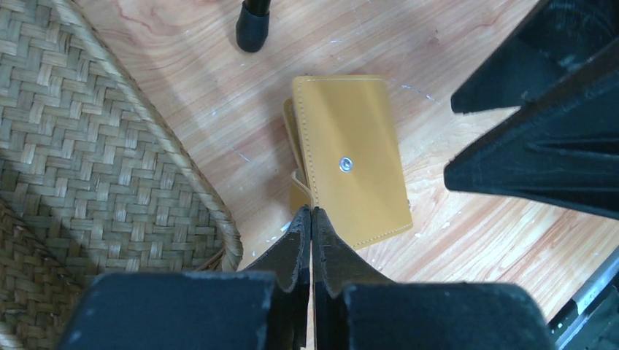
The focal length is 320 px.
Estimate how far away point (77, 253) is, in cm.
16.8
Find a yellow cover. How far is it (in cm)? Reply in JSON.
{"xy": [338, 119], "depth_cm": 18.4}
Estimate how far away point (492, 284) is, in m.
0.03
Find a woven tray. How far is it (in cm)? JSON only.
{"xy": [110, 193], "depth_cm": 17.3}
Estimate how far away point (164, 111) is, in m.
0.18
